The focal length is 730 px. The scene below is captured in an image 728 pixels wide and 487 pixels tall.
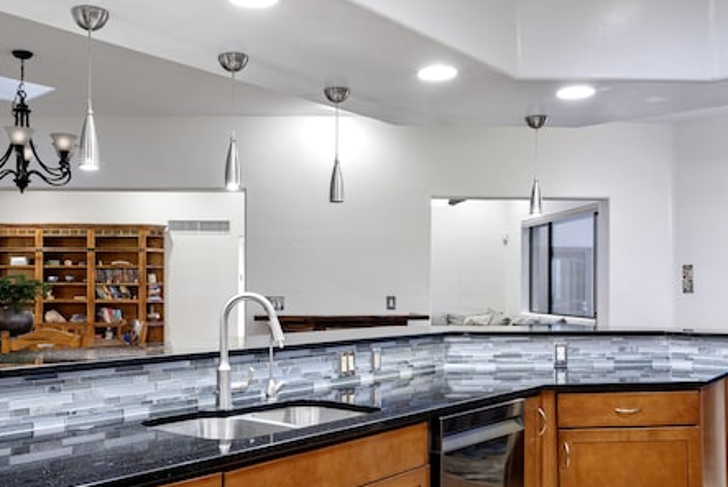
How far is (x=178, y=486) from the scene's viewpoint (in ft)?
5.34

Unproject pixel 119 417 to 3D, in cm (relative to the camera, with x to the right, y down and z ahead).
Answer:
(-76, 54, 220)

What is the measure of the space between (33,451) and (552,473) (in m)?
2.09

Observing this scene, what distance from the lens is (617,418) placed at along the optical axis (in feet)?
10.2

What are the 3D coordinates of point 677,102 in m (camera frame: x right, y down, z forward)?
(1.52, -0.68, 3.77)

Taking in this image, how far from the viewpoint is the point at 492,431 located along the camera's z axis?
2.78 m

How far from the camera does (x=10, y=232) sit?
29.0ft

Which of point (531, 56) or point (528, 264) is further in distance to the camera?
point (528, 264)

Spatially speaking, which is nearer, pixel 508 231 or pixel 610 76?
pixel 610 76

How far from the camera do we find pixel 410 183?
6000 mm

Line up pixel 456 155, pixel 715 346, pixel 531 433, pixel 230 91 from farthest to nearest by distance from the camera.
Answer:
1. pixel 456 155
2. pixel 230 91
3. pixel 715 346
4. pixel 531 433

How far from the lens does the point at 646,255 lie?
6234 millimetres

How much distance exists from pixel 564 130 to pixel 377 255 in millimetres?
1829

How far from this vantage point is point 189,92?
5.15 m

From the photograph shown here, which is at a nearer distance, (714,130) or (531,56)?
(531,56)

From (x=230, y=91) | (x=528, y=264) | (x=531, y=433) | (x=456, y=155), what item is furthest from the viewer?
(x=528, y=264)

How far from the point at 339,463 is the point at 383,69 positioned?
1.67 meters

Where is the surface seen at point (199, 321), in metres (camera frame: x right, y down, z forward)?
(-2.14, 1.01, 9.36)

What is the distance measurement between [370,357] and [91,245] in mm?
6553

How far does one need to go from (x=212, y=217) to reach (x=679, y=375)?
6.98 meters

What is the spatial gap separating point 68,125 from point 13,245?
397 cm

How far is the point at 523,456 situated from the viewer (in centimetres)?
293

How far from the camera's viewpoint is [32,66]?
452 cm
